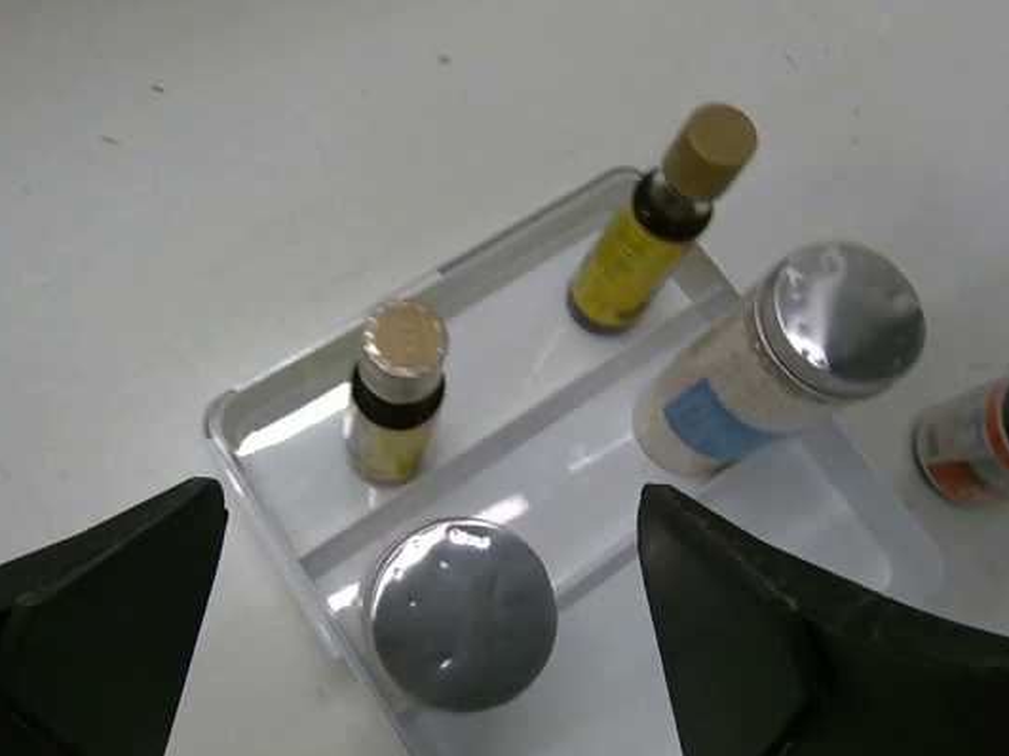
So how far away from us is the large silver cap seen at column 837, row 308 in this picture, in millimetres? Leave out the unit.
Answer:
262
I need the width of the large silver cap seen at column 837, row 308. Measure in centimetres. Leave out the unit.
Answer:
5.6
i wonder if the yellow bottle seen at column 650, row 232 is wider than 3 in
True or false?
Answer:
False
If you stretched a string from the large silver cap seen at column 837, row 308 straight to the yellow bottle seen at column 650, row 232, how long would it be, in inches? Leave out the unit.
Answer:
3.4
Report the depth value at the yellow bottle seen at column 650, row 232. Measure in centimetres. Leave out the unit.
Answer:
32.0
